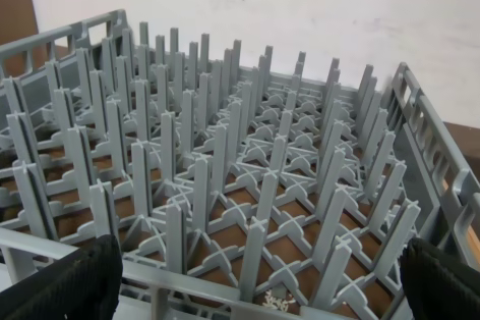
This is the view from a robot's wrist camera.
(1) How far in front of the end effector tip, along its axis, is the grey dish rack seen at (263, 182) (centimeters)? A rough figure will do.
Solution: 15
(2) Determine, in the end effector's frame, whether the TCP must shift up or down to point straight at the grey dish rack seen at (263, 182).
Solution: down
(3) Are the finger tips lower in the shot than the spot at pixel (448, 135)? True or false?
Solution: True.
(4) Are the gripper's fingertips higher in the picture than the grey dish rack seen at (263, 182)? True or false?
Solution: False.
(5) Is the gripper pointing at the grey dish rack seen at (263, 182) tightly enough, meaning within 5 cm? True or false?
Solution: False.
